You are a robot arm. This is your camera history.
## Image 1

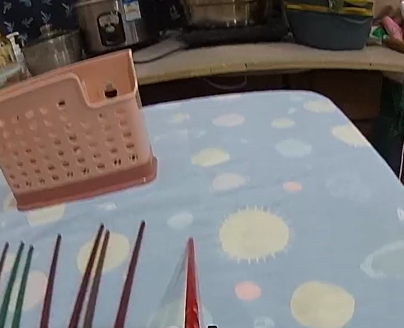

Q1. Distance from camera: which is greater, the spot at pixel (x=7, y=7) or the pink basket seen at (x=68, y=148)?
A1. Looks like the spot at pixel (x=7, y=7).

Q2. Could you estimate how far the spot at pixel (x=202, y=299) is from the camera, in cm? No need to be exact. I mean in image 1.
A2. About 24 cm from the camera.

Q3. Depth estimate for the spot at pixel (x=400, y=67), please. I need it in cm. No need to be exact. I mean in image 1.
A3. The depth is 70 cm.

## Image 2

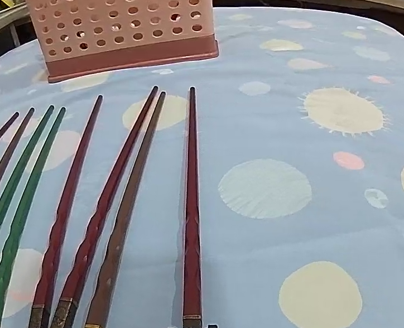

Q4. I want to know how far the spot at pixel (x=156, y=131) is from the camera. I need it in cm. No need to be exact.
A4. Close to 24 cm.

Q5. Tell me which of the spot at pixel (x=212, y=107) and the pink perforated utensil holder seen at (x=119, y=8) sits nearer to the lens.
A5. The spot at pixel (x=212, y=107), I think.

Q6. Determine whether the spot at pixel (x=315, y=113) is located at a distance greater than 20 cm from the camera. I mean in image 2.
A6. yep

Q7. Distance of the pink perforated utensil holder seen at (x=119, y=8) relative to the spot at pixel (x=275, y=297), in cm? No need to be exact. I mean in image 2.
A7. I get 29 cm.

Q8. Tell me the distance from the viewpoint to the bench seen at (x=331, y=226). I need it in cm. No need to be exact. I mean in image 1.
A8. 29 cm or so.

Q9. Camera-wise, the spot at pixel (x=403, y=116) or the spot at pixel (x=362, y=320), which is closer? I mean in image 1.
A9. The spot at pixel (x=362, y=320) is nearer the lens.

